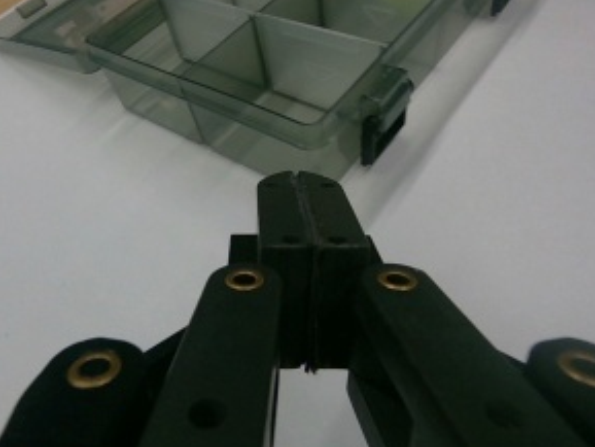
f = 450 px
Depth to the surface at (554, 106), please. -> 19.5cm
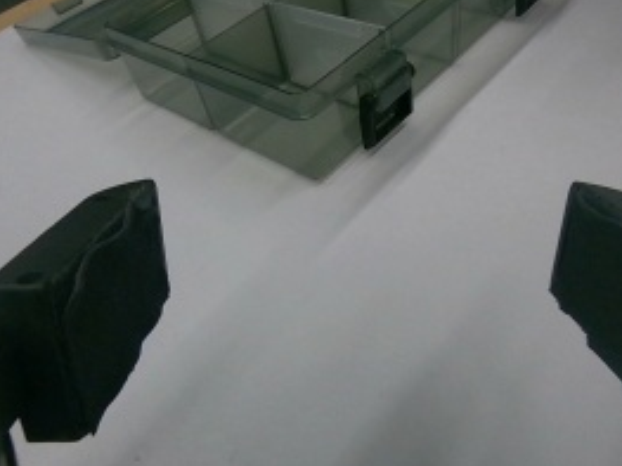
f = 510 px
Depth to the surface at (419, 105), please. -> 22.2cm
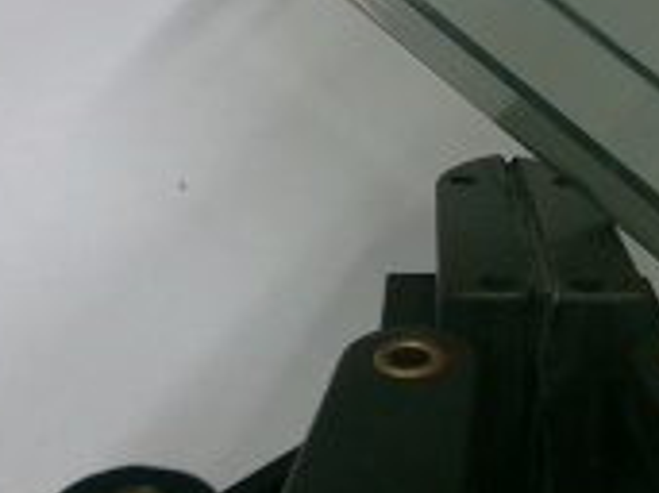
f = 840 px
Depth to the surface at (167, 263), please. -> 12.1cm
